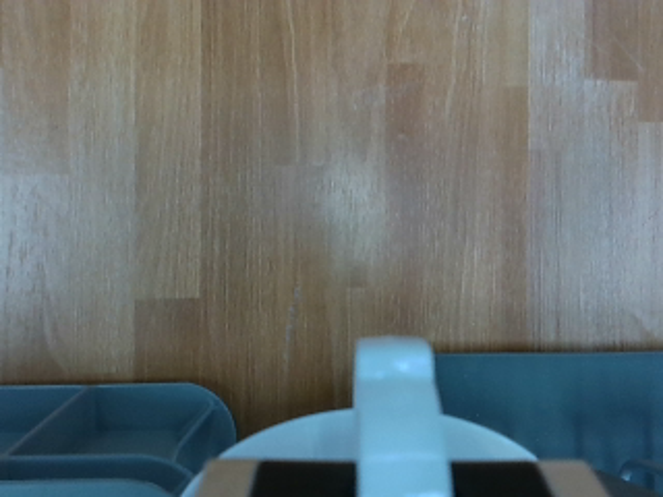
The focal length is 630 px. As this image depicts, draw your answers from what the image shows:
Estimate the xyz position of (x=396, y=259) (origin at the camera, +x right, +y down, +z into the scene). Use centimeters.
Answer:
(2.5, 0.6, 28.5)

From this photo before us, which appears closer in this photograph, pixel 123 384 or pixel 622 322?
pixel 123 384

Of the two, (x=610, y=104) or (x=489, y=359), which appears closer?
(x=489, y=359)

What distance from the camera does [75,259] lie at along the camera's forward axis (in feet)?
0.882

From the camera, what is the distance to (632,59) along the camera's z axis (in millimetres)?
298

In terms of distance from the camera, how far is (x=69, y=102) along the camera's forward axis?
269mm

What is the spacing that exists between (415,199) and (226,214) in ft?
0.277

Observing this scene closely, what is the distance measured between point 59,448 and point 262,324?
0.094 meters

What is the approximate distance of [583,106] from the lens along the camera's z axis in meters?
0.295

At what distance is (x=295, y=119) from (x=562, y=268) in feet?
0.459

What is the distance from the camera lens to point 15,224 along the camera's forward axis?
0.266 meters

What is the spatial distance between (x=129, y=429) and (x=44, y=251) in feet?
0.270

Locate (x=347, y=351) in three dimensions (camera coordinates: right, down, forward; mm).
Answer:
(2, 46, 282)

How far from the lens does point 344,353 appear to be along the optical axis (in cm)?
28.2

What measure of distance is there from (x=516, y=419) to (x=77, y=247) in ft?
0.654

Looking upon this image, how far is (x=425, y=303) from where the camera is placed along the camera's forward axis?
286mm

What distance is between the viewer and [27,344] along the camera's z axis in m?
0.266

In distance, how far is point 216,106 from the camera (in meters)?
0.276

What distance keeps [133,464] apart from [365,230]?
0.479ft

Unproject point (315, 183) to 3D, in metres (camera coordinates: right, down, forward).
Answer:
(-0.012, -0.029, 0.281)
